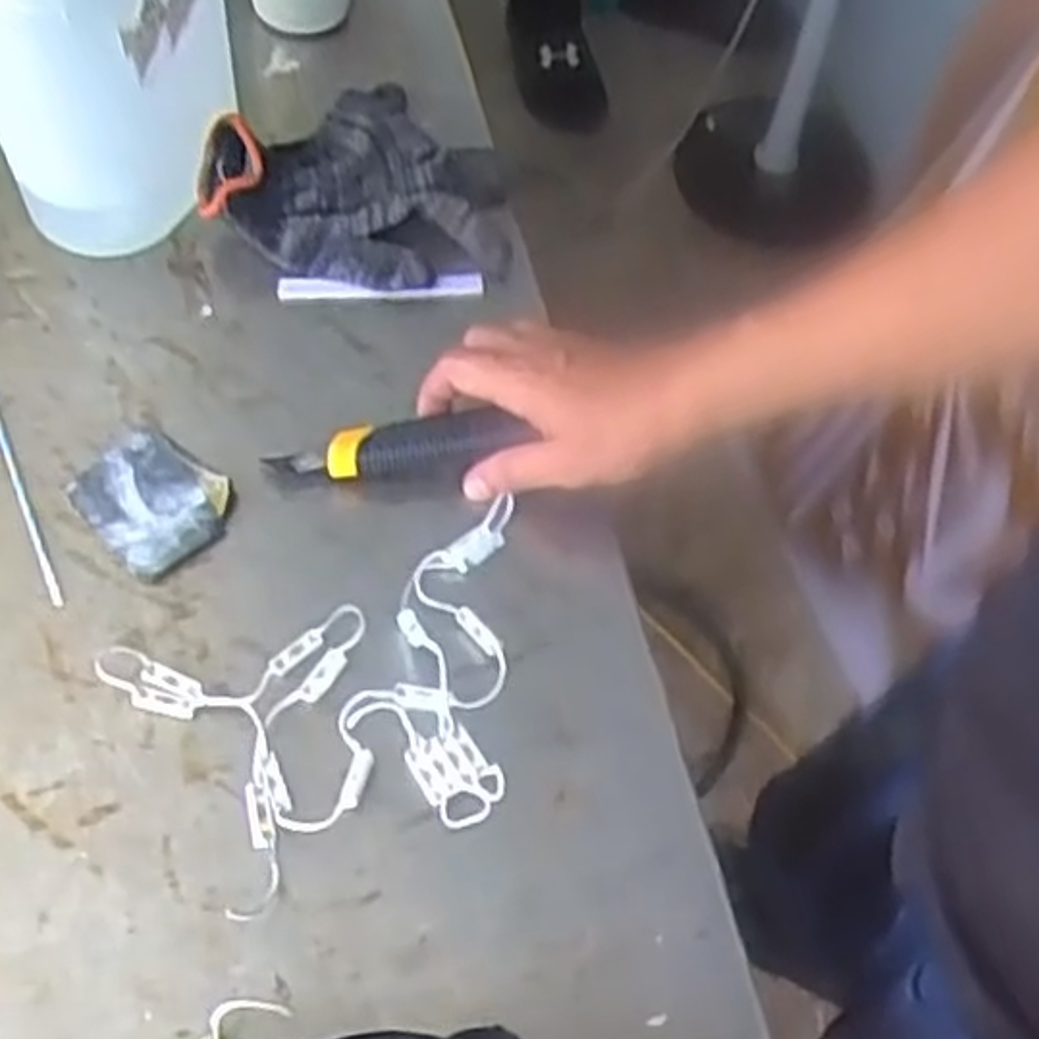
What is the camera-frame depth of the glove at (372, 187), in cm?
70.3
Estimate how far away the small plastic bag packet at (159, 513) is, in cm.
61.6
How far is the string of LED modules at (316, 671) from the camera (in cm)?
56.5
